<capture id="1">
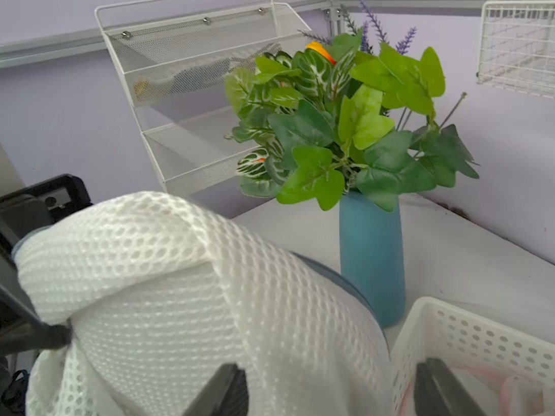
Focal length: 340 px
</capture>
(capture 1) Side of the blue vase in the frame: right.
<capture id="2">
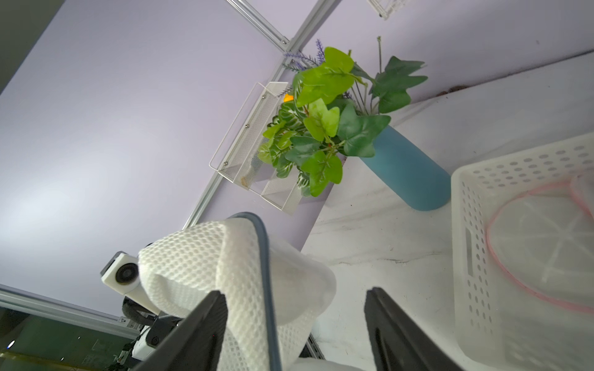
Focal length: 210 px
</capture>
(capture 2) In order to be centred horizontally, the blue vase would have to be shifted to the left.
